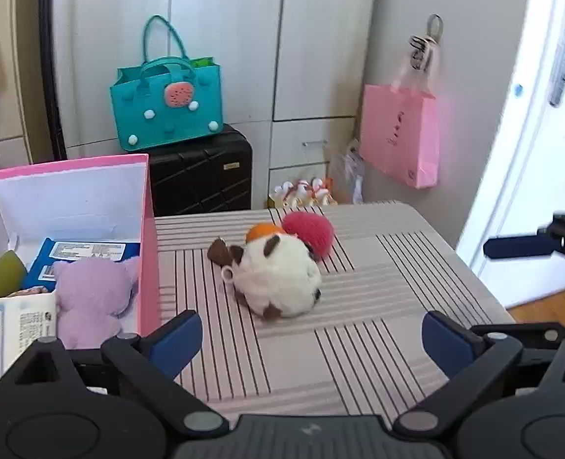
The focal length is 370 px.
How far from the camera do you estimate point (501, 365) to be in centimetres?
7.7

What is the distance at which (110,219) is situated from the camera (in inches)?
15.48

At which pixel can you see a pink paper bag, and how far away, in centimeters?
[400,138], 101.2 centimeters

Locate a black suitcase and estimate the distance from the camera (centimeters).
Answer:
(203,172), 99.4 centimeters

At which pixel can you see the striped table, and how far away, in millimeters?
[356, 349], 320 millimeters

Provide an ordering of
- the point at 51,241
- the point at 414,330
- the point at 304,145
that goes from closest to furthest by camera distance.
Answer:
the point at 414,330 → the point at 51,241 → the point at 304,145

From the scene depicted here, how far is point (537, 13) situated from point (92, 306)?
0.97 m

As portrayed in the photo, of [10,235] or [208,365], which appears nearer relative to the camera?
[208,365]

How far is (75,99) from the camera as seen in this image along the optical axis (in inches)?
36.41

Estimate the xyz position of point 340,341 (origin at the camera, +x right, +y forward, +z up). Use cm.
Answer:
(5.3, 32.7, -10.3)

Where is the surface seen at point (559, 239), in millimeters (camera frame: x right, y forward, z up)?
(192, 204, -7)

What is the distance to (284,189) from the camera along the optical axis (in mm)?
1403

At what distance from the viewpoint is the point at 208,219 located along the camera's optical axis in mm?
472

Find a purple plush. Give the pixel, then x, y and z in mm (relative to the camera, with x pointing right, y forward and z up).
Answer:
[95,300], at (-165, 289, -62)

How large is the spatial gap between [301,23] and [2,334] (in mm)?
1162

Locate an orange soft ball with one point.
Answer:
(263, 231)

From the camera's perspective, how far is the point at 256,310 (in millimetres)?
332

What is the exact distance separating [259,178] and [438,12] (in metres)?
0.84

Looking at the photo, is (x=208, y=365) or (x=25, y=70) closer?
(x=208, y=365)

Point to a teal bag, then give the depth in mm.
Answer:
[169,103], 871 mm

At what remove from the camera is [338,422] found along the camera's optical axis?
0.06m

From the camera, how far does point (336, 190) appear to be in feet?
4.63

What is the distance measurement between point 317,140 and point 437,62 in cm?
56.4
